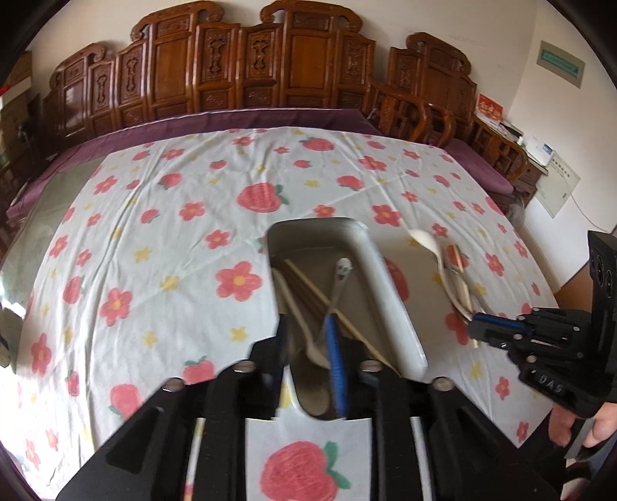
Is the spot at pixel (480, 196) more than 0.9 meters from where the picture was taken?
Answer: no
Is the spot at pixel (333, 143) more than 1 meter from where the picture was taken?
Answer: no
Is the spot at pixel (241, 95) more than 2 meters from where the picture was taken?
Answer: no
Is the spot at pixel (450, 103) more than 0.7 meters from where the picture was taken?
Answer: yes
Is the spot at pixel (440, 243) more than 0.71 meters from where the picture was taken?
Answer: no
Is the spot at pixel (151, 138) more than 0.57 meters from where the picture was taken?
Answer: yes
